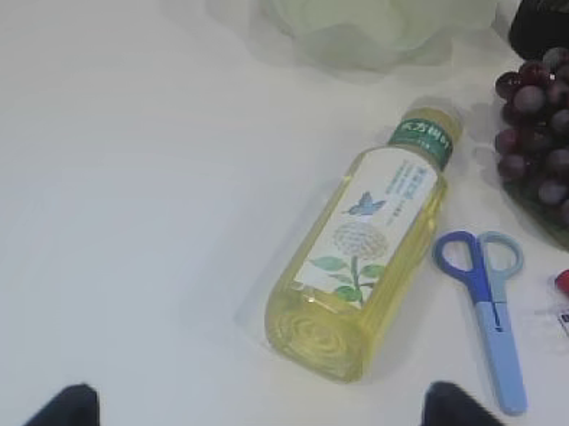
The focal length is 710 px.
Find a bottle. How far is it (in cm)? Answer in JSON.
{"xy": [364, 253], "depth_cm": 36.9}
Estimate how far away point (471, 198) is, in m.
0.482
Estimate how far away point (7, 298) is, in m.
0.414
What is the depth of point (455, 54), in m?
0.582
